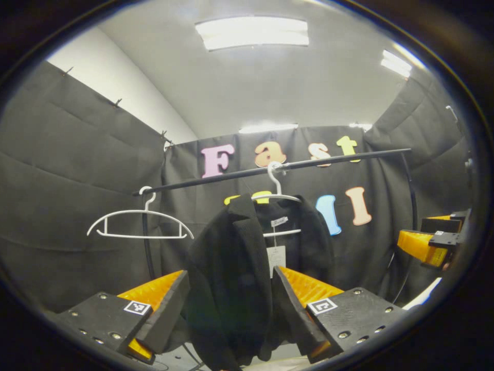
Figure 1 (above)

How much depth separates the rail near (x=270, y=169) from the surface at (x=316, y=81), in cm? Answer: 141.4
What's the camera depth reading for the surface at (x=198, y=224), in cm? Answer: 117.6
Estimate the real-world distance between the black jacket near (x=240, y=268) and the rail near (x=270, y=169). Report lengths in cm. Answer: 29.2
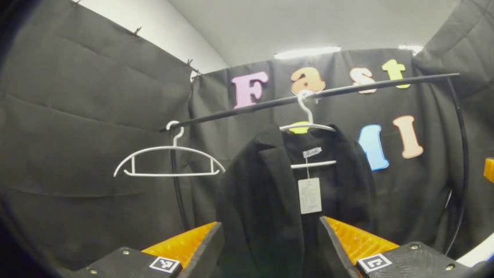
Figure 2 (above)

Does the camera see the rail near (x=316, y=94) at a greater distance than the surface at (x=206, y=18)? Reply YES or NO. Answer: NO.
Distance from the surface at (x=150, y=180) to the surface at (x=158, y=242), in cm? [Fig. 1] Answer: 59.4
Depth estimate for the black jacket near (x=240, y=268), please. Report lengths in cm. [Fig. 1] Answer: 27.1
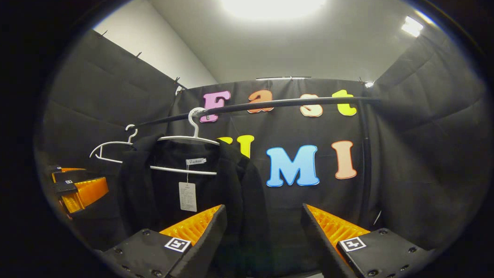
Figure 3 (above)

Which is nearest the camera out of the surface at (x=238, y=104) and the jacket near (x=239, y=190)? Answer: jacket near (x=239, y=190)
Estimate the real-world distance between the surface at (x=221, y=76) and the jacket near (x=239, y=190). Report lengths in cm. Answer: 319.0
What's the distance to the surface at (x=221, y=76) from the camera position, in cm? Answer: 300.8
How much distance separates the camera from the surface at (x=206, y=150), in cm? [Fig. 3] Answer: 40.6
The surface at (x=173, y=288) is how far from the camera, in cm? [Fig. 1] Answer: 10.5
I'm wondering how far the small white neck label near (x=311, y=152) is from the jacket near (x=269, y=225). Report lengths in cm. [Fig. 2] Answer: 24.2
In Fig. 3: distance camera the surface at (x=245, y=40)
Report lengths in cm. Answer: 198.3
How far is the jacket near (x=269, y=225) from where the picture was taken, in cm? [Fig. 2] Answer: 33.2
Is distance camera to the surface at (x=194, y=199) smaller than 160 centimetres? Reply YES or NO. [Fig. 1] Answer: YES.
